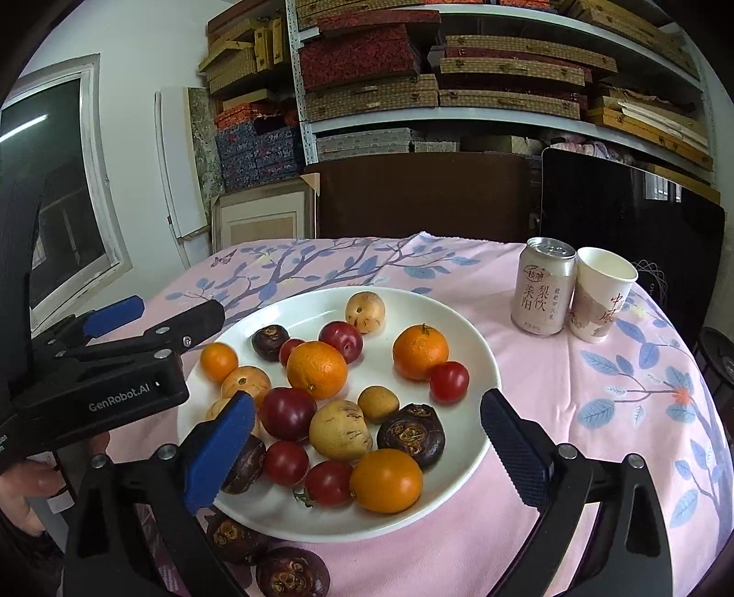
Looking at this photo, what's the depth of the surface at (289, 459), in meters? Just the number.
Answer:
0.149
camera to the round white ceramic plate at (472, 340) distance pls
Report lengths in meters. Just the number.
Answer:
0.222
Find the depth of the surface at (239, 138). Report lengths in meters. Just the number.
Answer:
1.147
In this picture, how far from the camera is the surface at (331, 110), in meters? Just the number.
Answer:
0.894
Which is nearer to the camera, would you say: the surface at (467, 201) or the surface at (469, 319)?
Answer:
surface at (469, 319)
